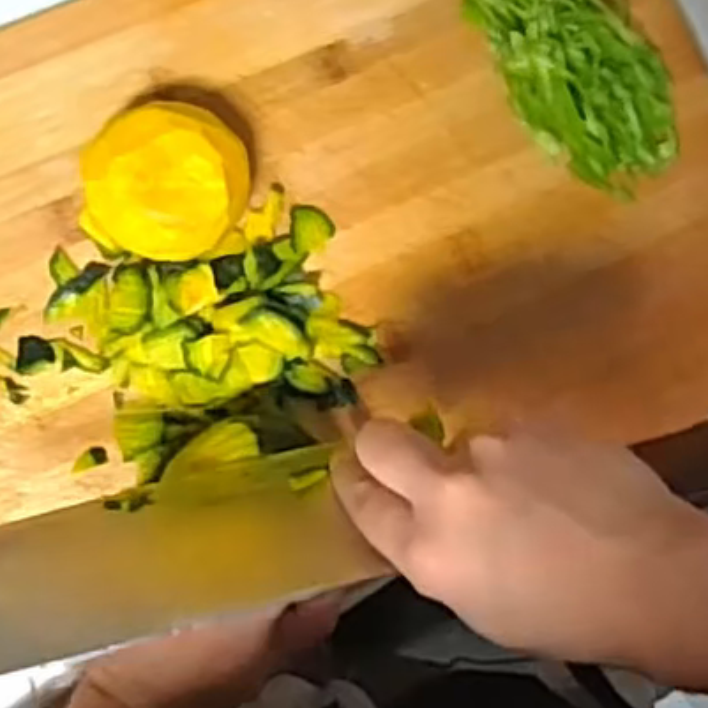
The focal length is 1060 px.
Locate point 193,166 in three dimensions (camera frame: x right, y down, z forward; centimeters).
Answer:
(-6.9, -8.1, 44.8)

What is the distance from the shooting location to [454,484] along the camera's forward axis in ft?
1.161

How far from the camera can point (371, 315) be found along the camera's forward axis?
0.508 meters

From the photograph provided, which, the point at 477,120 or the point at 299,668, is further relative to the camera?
the point at 299,668

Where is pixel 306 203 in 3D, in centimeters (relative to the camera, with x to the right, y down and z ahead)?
(-2.3, -7.2, 50.1)

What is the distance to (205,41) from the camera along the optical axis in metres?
0.490

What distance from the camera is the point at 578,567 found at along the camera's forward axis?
344mm

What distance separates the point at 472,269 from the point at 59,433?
0.209 metres

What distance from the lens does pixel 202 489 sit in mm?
434

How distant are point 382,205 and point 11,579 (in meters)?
0.235

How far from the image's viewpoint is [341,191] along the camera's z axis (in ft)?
1.652

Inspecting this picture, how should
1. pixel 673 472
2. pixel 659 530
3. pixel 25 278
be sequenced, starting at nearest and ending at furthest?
pixel 659 530, pixel 673 472, pixel 25 278

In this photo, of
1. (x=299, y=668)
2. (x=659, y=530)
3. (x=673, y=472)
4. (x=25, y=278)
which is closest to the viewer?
(x=659, y=530)

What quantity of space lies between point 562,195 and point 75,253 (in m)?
0.236

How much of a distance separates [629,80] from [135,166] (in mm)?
241

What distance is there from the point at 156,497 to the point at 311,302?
12.1 centimetres

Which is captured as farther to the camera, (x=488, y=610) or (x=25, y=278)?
(x=25, y=278)

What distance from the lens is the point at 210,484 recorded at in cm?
43.5

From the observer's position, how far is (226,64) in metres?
0.493

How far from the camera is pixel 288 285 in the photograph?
0.498 meters

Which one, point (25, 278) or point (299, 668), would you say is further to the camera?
point (299, 668)

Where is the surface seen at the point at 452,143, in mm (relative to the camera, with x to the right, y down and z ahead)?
(48, -103, 509)

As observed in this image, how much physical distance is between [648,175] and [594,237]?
0.042 m
